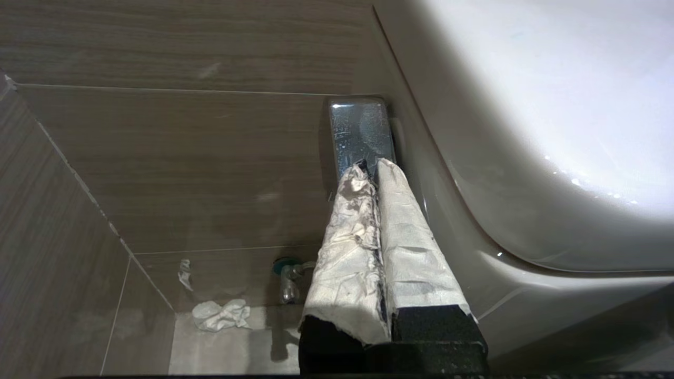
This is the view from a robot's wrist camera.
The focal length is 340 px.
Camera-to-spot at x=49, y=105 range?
35.0 cm.
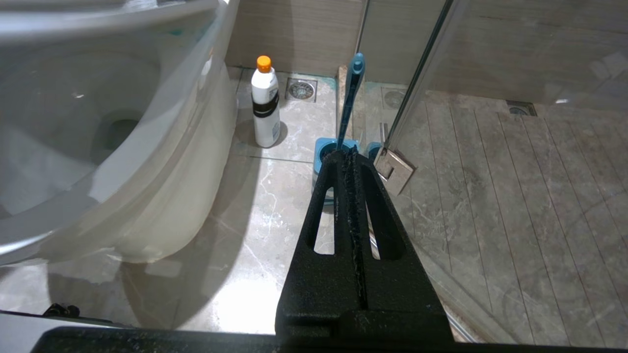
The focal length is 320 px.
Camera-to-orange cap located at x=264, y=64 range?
71.3 cm.
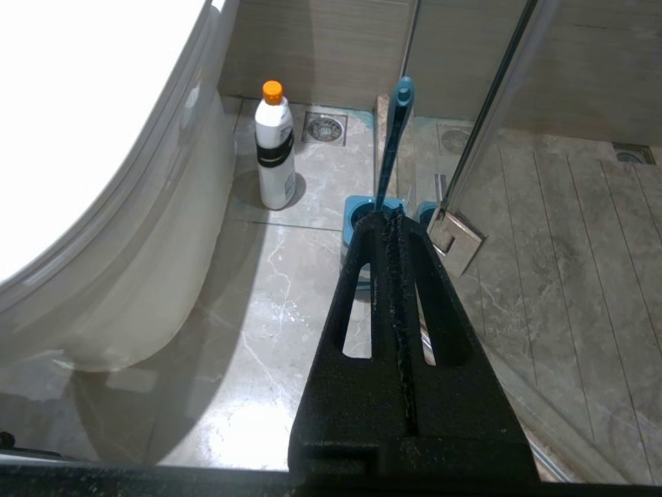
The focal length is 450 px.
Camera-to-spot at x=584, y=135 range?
35.2 cm.
